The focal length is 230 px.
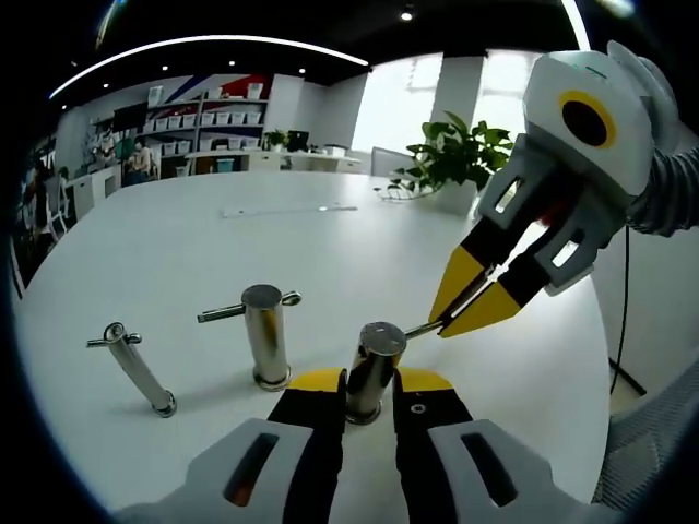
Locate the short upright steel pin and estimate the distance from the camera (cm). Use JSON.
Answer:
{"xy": [375, 347], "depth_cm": 8.9}

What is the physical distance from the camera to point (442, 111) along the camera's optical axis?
2317 mm

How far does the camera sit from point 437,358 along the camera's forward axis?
16.6 centimetres

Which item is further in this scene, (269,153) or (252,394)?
(269,153)

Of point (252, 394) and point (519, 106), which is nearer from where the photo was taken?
point (252, 394)

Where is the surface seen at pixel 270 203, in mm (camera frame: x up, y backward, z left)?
(134, -445, 198)

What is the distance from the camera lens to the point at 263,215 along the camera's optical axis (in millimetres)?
374

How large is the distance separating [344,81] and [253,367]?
5.868 meters

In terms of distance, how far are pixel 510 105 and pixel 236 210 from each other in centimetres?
282.0

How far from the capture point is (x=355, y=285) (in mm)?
237

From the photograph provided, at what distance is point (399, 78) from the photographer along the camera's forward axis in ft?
9.583

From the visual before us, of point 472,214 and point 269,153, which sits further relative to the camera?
point 269,153

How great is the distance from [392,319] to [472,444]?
15.4 centimetres

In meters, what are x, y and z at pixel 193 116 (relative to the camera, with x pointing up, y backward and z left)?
(3.075, -2.951, 3.472)

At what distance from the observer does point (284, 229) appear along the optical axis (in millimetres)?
333

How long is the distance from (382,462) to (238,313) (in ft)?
0.345

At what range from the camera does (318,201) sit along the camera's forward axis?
51.5 cm

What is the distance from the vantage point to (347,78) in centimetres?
394.4
